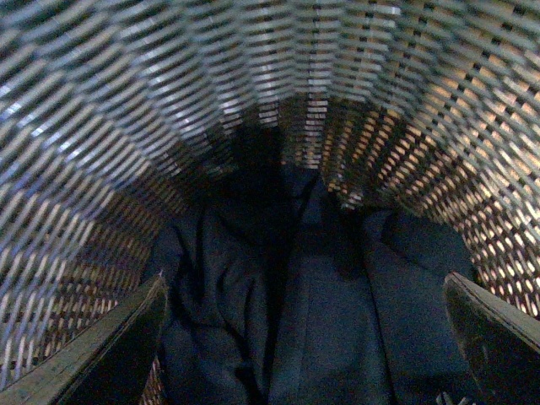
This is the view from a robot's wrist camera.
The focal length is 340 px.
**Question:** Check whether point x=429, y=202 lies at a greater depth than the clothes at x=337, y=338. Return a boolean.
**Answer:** True

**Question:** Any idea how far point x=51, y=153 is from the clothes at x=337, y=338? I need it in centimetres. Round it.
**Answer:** 23 centimetres.

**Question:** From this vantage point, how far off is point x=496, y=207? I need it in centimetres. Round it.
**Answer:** 24 centimetres.

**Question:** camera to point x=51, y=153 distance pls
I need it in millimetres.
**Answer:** 197 millimetres.

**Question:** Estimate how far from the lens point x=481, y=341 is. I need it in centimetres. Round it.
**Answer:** 8 centimetres.

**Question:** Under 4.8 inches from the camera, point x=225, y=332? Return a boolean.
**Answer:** False

